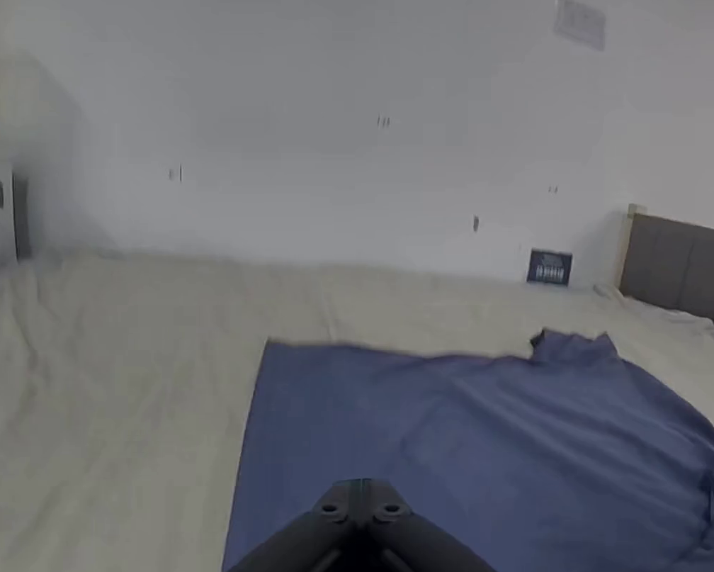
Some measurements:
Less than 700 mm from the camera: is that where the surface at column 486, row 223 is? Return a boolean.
false
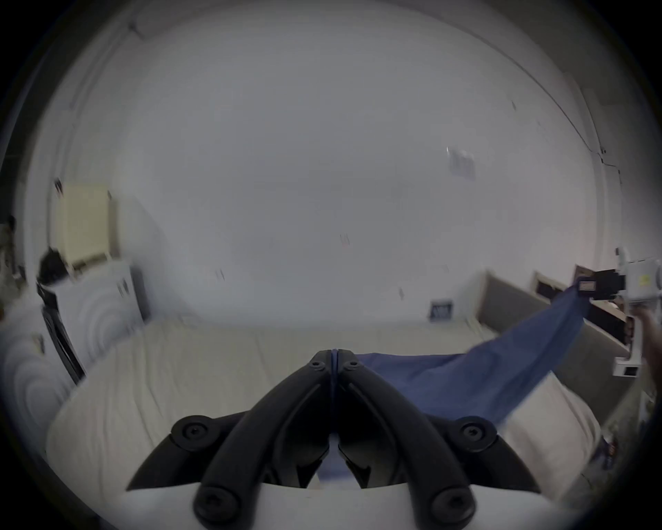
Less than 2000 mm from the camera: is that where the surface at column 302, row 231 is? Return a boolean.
true
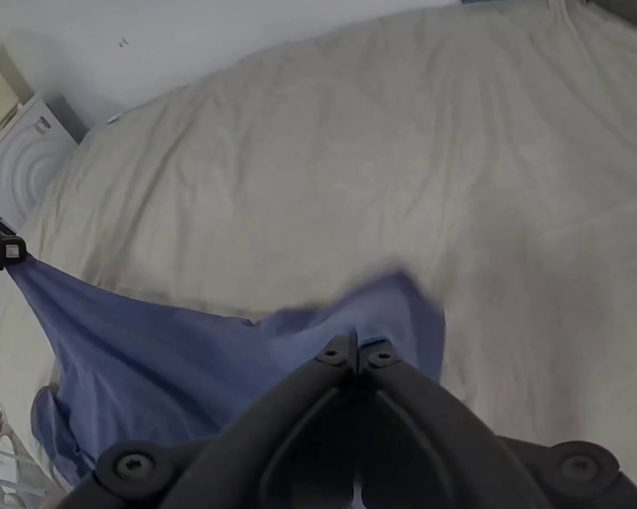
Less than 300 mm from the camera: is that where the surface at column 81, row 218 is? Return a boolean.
false
